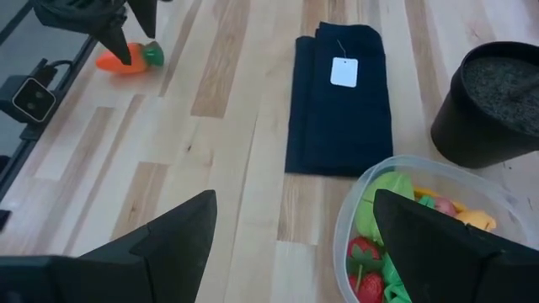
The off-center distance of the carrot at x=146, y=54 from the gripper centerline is 0.19 m left.
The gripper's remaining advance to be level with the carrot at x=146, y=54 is 0.31 m.
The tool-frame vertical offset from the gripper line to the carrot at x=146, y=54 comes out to 0.05 m up.
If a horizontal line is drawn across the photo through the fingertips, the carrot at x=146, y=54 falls above it.
